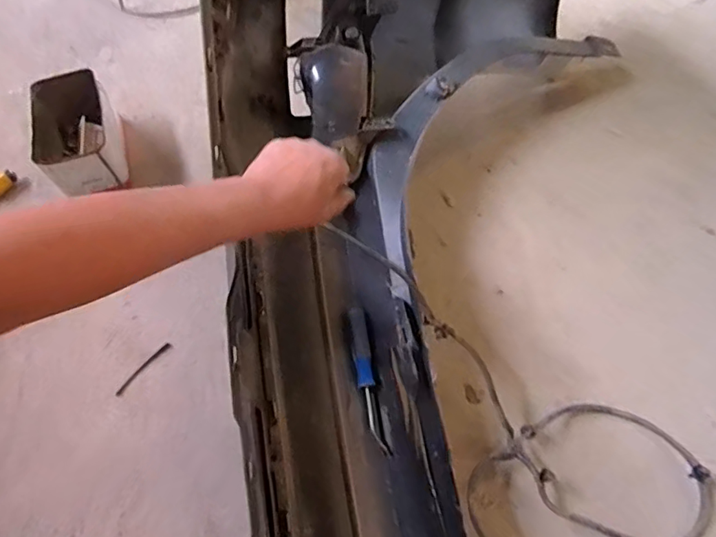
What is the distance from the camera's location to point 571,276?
0.733 metres

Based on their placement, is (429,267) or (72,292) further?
(429,267)

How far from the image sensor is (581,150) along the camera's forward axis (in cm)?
82.2

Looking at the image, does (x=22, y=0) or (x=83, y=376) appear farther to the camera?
(x=22, y=0)

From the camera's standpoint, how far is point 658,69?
0.887 meters

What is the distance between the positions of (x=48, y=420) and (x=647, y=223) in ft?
2.953

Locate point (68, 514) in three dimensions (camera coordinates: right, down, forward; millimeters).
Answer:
(-352, 300, 577)

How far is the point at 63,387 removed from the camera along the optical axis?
64.4 cm

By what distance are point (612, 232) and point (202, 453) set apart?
2.162 ft

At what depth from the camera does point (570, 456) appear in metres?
0.624

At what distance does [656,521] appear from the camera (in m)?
0.585

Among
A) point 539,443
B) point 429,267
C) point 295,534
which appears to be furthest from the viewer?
point 429,267

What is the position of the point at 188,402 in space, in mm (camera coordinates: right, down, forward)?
(-227, 178, 647)

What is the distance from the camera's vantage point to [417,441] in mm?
568

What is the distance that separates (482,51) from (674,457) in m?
0.570

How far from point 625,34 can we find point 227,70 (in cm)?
71.1

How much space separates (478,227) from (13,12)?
1.042m

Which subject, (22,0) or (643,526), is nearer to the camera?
(643,526)

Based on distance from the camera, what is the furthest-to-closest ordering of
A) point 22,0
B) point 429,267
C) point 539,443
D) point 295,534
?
point 22,0
point 429,267
point 539,443
point 295,534

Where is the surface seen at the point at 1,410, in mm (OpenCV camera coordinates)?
(-478, 190, 628)

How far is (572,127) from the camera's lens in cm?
83.7

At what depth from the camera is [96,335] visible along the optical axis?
674mm

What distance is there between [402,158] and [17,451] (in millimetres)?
635
